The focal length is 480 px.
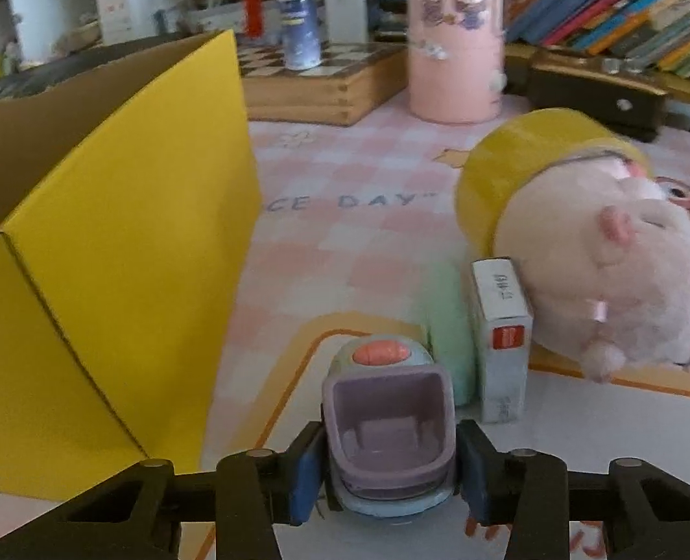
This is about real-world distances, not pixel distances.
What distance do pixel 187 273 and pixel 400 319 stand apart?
3.75 inches

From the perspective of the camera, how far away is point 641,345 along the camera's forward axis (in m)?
0.117

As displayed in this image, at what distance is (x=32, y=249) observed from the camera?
87 millimetres

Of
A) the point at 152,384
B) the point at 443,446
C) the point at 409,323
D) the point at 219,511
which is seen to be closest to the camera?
the point at 219,511

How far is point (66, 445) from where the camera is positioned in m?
0.125

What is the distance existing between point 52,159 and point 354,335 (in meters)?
0.240

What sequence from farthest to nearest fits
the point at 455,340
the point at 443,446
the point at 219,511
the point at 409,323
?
the point at 409,323 → the point at 455,340 → the point at 443,446 → the point at 219,511

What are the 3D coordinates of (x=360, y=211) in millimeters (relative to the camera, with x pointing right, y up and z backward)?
(9, 41, -292)

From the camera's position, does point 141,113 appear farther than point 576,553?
Yes

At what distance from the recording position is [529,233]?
152 millimetres

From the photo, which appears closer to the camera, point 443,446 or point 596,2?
point 443,446

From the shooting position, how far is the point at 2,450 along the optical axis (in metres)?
0.130

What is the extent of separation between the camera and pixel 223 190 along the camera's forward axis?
0.230 meters

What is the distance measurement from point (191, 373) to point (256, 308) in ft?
0.214

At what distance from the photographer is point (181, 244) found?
0.175 m

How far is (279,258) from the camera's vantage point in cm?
26.2

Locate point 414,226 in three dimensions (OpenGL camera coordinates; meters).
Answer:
(0.040, 0.031, -0.275)

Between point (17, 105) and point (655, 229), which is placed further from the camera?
point (17, 105)

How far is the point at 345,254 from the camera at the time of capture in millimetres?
260

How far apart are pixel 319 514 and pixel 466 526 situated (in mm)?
49

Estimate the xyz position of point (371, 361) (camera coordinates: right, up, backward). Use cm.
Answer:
(0.7, -2.3, -13.5)

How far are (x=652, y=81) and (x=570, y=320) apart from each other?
0.356 m

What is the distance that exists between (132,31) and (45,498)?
2.559ft
